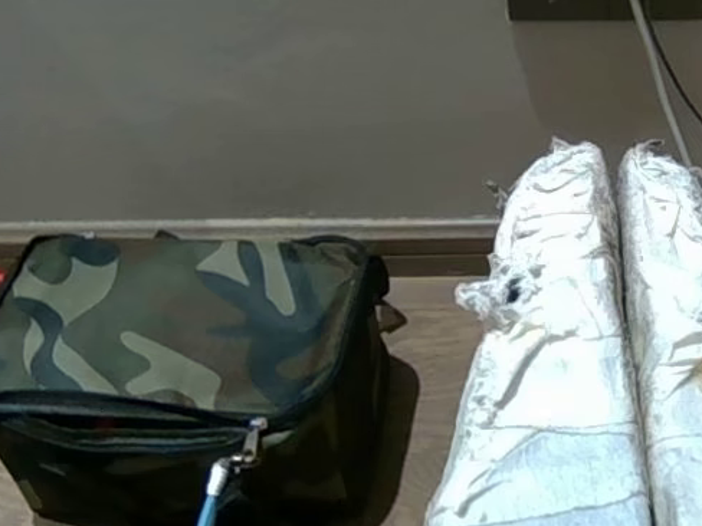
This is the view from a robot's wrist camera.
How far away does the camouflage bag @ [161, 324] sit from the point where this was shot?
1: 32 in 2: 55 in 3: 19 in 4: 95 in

1

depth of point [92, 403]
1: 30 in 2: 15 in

1

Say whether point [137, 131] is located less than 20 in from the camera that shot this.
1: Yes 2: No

2

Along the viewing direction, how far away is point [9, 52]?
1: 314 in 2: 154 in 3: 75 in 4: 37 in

4

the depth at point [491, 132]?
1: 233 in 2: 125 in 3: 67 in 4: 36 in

4

